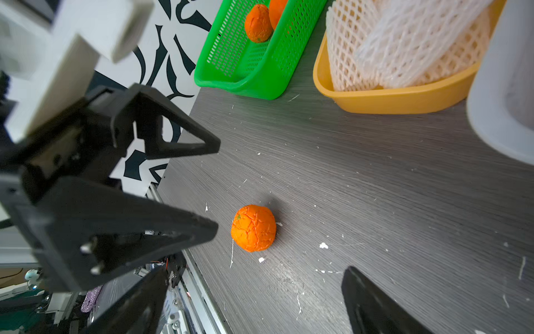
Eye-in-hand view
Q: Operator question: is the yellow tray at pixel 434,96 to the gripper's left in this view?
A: nope
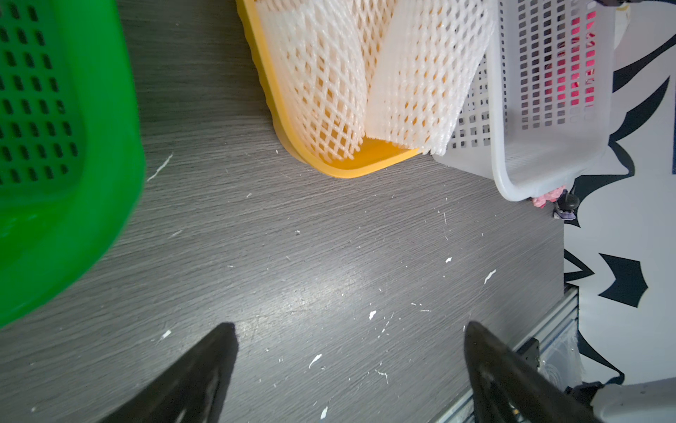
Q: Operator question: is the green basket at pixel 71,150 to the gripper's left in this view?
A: yep
